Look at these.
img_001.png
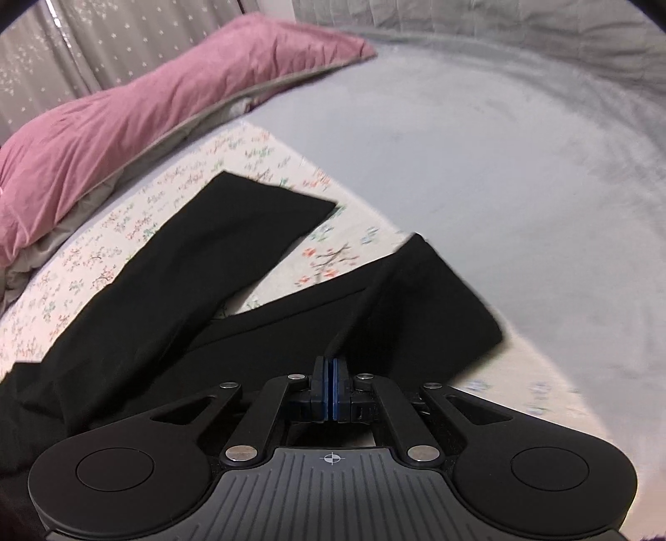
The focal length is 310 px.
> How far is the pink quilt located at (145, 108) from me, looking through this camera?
18.5 in or so.
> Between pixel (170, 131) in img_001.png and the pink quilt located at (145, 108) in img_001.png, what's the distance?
Best guess: 3.3 in.
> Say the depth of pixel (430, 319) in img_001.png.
It's roughly 7.1 in from the lens.
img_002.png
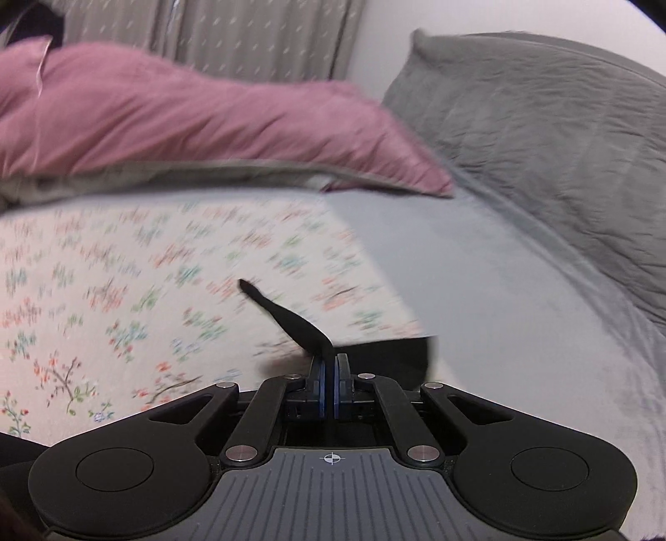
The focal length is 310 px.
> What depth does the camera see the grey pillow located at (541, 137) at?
Roughly 24.8 in from the viewpoint.
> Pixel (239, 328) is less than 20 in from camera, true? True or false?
True
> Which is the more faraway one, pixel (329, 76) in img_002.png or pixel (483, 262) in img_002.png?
Pixel (329, 76) in img_002.png lies farther out.
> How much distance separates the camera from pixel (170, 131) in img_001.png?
20.1 in, roughly.
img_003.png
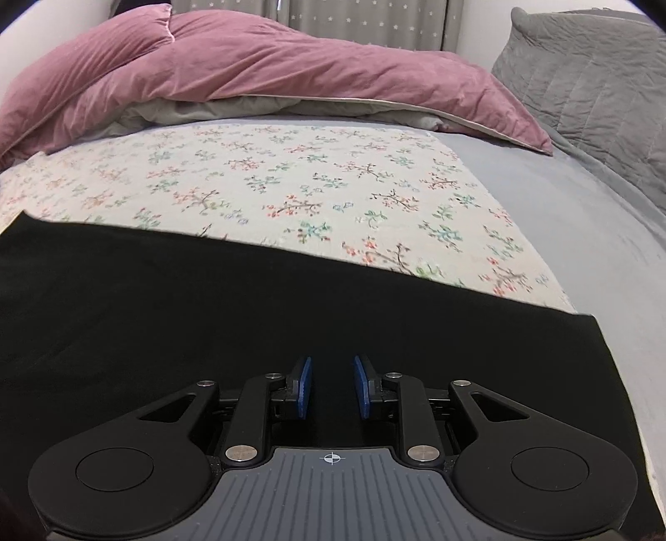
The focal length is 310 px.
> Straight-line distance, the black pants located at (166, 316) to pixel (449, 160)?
approx 18.2 in
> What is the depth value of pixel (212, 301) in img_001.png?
I'd estimate 10.2 in.
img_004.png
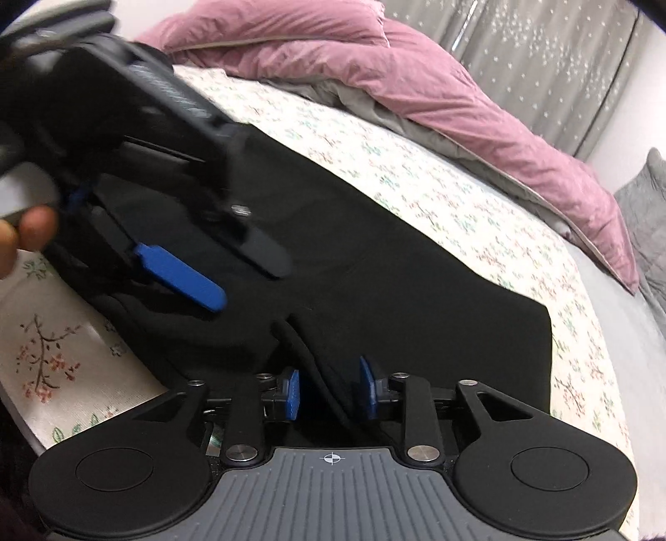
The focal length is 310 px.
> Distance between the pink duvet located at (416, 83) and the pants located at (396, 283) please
Around 25.5 in, point to point.
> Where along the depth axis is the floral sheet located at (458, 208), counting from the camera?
Depth: 17.4 in.
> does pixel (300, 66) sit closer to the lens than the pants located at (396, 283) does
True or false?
False
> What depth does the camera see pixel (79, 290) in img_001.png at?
It's roughly 14.0 in from the lens.
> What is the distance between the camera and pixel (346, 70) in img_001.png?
Its depth is about 23.7 in.
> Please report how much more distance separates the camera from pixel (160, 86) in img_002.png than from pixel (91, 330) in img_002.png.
9.0 in more distance.
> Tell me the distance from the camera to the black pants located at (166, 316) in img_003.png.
Around 6.7 in.
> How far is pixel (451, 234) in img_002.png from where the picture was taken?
Roughly 22.1 in from the viewpoint.
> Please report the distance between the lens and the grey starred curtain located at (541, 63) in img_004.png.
That's 54.5 in.
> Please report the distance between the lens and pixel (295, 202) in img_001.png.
Estimated at 12.8 in.
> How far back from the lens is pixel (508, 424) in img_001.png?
Approximately 2.4 in.
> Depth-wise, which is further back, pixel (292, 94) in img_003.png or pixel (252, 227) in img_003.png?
It's pixel (292, 94) in img_003.png.
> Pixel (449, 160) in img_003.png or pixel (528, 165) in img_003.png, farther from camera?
Pixel (528, 165) in img_003.png.
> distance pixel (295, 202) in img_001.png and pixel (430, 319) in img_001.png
Best guess: 8.2 in.
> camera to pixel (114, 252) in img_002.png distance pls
It's 12.4 in away.
